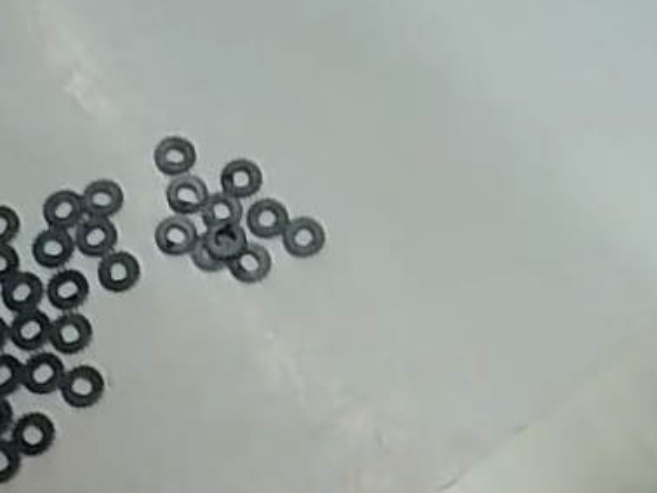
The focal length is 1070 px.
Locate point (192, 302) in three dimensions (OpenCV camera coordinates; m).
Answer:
(-0.035, 0.014, 0.269)

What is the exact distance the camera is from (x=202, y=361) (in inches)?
10.40

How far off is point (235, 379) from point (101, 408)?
34 millimetres

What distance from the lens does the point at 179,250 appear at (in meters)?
0.272

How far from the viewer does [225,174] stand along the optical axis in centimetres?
27.8

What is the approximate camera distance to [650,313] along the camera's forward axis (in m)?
0.271

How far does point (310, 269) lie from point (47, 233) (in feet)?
0.223

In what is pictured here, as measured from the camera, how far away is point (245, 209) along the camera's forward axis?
275 mm

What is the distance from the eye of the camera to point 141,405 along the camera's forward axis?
10.26 inches

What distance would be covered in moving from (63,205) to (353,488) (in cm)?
10.3

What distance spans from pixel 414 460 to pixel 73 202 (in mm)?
108

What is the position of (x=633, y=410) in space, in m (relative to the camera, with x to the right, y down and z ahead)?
(0.074, 0.040, 0.263)

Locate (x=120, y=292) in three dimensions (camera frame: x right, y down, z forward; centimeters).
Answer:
(-5.3, 1.2, 27.0)

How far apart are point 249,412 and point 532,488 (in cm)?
7.0

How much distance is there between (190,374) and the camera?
0.864 ft

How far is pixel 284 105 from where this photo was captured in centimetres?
28.5

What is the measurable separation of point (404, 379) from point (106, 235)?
8.4 centimetres

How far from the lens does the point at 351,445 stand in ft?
0.851
